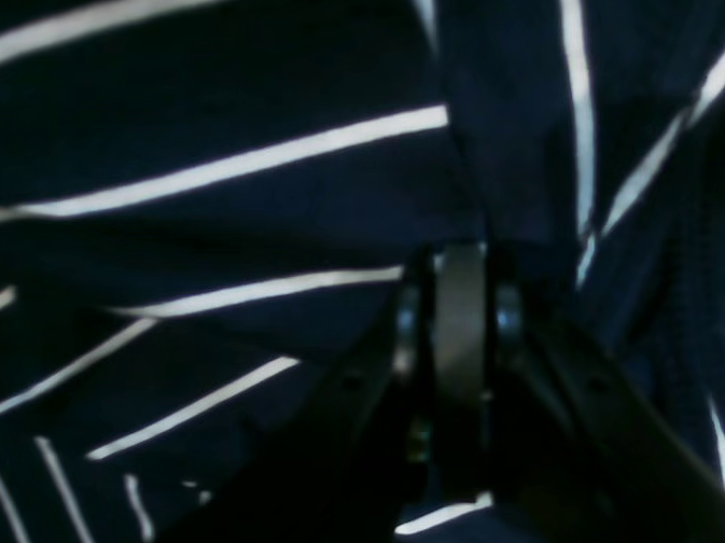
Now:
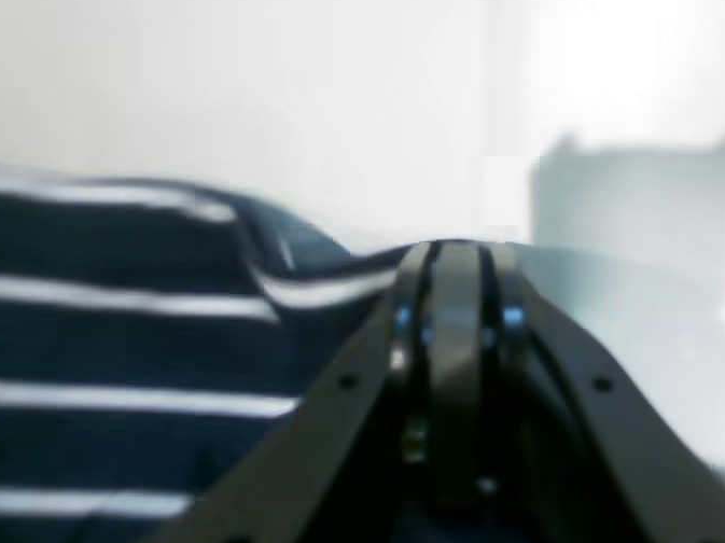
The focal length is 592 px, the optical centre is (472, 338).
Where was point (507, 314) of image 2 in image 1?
on the gripper
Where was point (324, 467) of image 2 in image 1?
on the gripper
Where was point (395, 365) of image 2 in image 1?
on the gripper
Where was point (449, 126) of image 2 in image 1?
out of view
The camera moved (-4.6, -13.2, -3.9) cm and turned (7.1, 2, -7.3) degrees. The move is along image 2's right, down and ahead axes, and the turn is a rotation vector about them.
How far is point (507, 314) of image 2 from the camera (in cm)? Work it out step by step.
In image 1: it moves with the camera, so can't triangulate
Depth by eye: about 9.5 cm
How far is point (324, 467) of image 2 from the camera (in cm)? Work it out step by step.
In image 1: it moves with the camera, so can't triangulate
Depth by eye: about 6.8 cm
